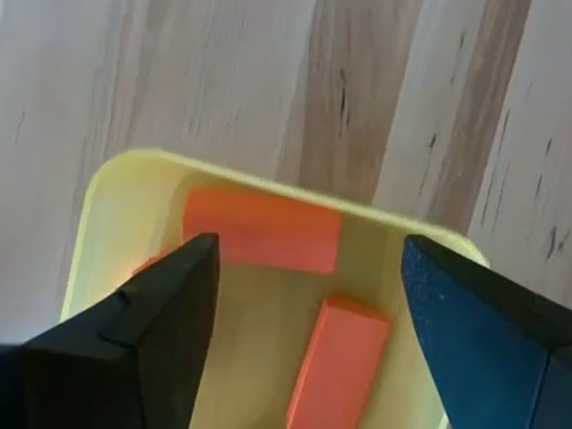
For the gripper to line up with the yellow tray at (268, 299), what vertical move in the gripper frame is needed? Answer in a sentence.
Relative to where the jaws point in the wrist view, the yellow tray at (268, 299) is 6.7 centimeters down.
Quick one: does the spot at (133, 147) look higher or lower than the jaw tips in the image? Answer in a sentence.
In the image, the spot at (133, 147) appears higher than the jaw tips.
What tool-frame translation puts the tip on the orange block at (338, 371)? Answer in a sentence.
Seen from the gripper's frame, the fingertips reach the orange block at (338, 371) by moving 1.6 centimeters right, 8.8 centimeters down and 5.8 centimeters forward.
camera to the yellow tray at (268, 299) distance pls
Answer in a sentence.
The yellow tray at (268, 299) has a depth from the camera of 20.8 centimeters.
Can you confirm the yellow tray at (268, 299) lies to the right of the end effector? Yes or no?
No
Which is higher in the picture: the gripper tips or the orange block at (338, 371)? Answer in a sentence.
The gripper tips are higher in the picture.
